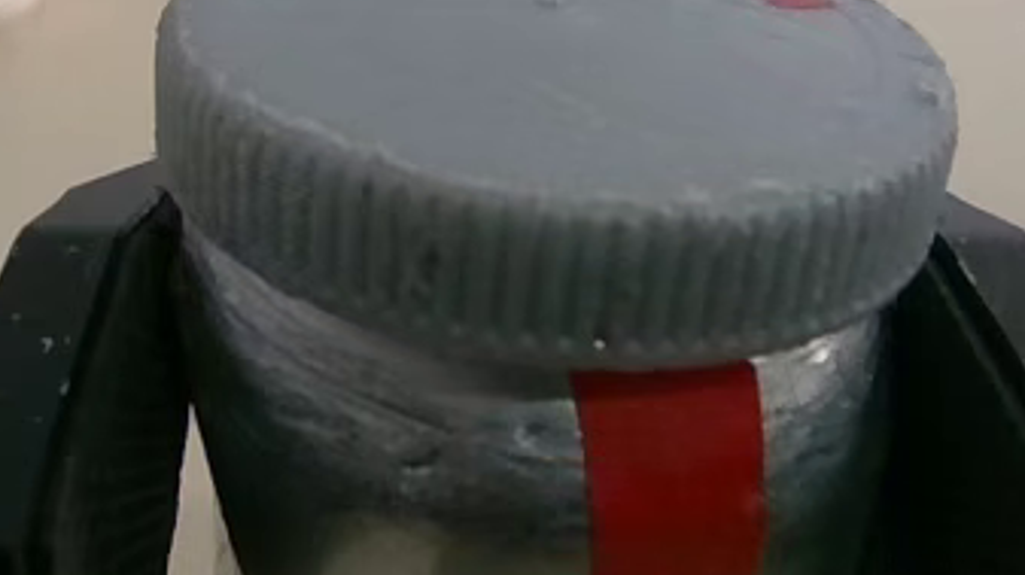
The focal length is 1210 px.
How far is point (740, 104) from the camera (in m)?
0.069
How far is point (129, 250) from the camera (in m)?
0.078
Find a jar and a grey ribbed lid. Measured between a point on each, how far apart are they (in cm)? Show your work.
Jar: pixel (564, 199), depth ~ 5.9 cm
Grey ribbed lid: pixel (476, 129), depth ~ 6.4 cm
Difference in the image plane ~ 0.5 cm
Depth difference = 6.4 - 5.9 = 0.5 cm
Straight-line distance = sqrt(difference in the image plane**2 + depth difference**2) = sqrt(0.5**2 + 0.5**2) = 0.7 cm
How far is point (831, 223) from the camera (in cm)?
6.2
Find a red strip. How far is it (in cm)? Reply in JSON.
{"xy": [676, 518], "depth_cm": 6.4}
